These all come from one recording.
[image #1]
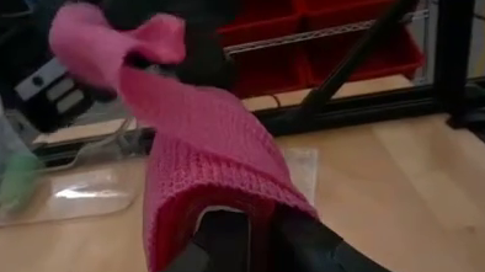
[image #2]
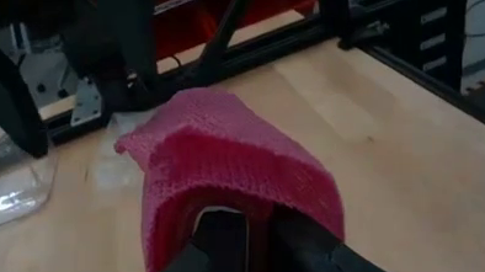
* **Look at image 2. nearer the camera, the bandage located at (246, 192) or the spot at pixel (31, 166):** The bandage located at (246, 192)
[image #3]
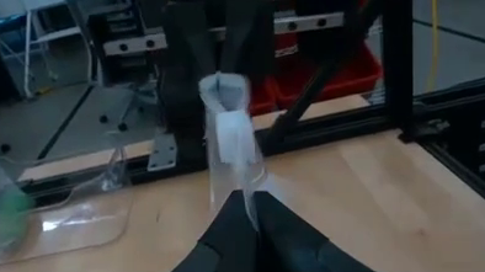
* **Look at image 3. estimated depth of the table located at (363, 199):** 539 millimeters
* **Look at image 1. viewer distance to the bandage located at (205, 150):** 101 millimeters
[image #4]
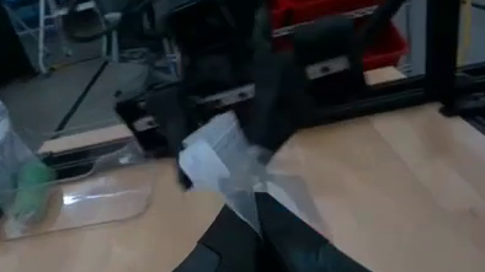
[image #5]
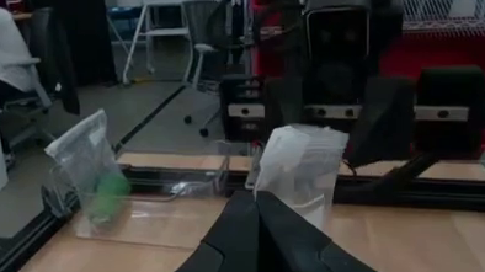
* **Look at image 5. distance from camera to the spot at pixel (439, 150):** 289 millimeters
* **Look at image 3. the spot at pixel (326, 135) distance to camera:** 694 millimeters
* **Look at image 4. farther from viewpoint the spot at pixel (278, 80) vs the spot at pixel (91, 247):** The spot at pixel (91, 247)
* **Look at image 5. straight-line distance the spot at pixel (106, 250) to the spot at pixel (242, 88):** 365 millimeters
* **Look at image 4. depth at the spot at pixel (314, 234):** 78 millimeters
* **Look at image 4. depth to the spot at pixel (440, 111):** 628 millimeters
